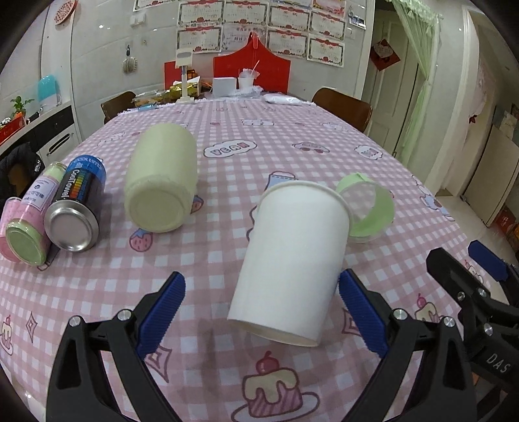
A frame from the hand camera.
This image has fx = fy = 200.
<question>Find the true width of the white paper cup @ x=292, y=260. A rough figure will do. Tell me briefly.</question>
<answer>Around 57 mm across.</answer>
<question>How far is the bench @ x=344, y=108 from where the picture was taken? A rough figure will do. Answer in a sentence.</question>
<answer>I'd estimate 743 mm.</answer>
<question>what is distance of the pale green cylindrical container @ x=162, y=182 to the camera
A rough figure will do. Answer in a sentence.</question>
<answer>That's 138 mm.</answer>
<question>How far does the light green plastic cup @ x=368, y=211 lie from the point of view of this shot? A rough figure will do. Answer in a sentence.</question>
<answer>Its depth is about 204 mm.</answer>
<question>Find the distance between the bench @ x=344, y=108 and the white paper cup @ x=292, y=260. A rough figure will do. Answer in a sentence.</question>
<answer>They're about 893 mm apart.</answer>
